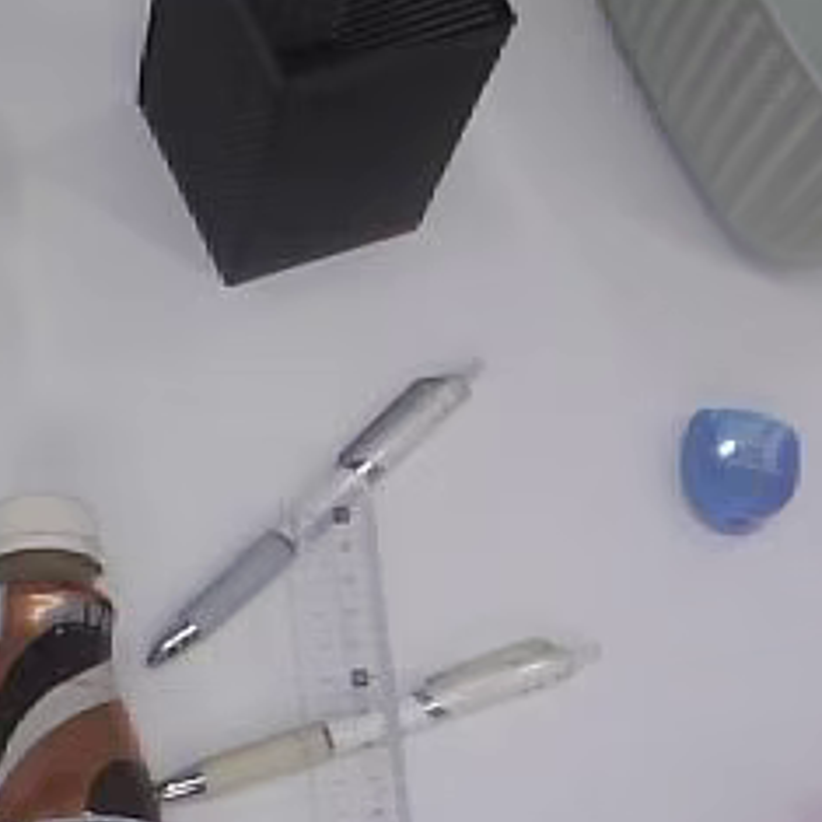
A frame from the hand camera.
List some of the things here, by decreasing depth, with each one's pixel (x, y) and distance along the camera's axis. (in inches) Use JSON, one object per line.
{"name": "pen", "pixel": [390, 438], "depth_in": 21.0}
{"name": "pen", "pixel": [536, 662], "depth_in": 20.7}

